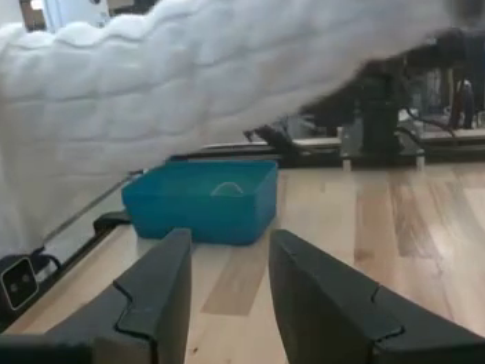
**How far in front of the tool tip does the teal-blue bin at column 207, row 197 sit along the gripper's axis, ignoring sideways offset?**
37.9 cm.

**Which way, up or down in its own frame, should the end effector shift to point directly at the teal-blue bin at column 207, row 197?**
Down.

